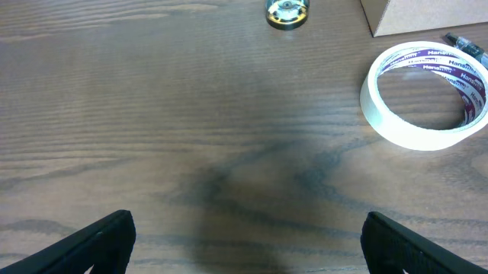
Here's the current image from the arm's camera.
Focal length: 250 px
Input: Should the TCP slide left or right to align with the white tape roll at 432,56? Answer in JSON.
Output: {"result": "right"}
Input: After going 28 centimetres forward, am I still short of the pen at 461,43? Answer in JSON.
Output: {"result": false}
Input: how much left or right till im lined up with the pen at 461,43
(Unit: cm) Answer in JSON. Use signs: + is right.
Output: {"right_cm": 19.5}
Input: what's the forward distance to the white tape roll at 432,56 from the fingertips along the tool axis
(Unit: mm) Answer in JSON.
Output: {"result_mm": 147}
